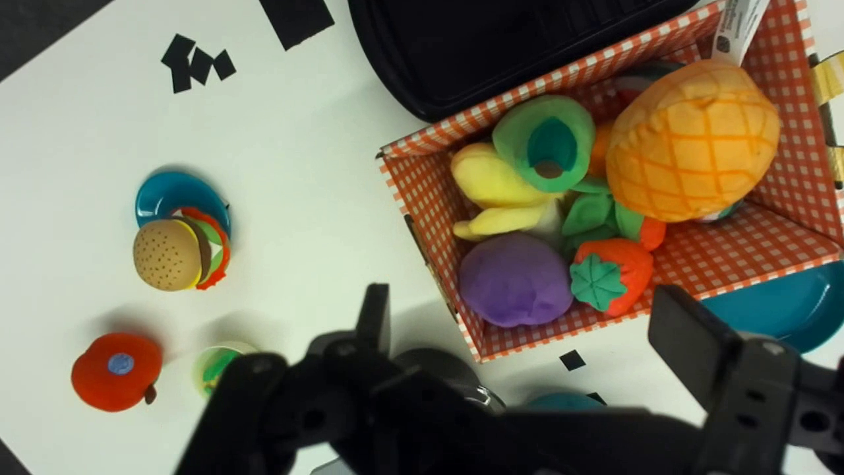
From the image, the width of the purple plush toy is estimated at 0.078 metres.
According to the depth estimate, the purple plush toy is 0.333 metres from the camera.
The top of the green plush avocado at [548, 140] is 0.135 metres above the work surface.
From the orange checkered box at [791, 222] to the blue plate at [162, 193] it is 0.524 metres.
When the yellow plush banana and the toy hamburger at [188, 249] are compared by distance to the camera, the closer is the yellow plush banana.
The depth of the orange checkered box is 0.341 metres.
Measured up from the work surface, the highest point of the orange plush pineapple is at 0.143 metres.
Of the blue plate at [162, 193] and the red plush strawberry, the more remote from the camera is the blue plate.
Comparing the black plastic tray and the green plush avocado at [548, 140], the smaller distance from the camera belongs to the green plush avocado.
